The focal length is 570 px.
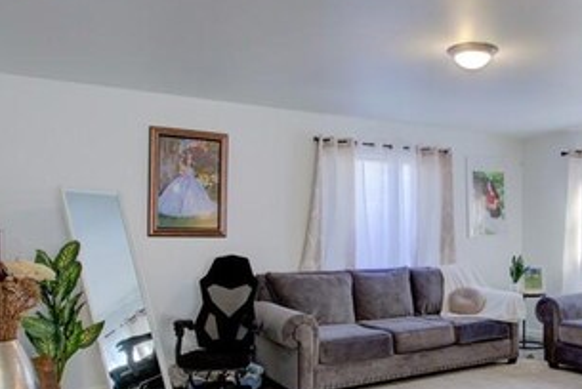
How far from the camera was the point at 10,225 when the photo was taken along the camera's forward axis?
14.3ft

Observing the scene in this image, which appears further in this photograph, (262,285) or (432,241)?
(432,241)

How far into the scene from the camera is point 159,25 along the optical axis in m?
3.24

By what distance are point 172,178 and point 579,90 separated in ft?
10.7

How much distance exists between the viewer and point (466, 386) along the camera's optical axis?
429cm

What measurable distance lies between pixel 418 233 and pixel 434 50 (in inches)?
105

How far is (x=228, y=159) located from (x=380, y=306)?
1.87 m

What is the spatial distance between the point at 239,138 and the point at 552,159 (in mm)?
3529

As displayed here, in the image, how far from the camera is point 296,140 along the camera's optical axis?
5.27m

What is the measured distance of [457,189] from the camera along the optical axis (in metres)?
6.06

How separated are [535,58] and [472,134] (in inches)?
110

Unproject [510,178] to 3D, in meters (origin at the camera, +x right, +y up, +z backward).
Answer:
(2.61, 0.20, -6.38)

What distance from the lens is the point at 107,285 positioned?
4.16 m

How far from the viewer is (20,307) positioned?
1.64 meters

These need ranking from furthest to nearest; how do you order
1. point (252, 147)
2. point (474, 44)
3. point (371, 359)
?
point (252, 147) → point (371, 359) → point (474, 44)

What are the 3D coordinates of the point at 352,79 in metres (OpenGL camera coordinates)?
(0.47, 0.82, -4.12)

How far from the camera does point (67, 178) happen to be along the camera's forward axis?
4.51 metres

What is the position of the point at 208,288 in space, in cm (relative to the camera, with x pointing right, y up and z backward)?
(-61, -76, -463)

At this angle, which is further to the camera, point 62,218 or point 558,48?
point 62,218

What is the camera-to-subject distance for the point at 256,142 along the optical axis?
5.12 m

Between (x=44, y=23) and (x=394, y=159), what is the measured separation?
3.29m

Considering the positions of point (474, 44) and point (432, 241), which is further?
point (432, 241)

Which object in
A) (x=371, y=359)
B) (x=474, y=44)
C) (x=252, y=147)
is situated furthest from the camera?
(x=252, y=147)
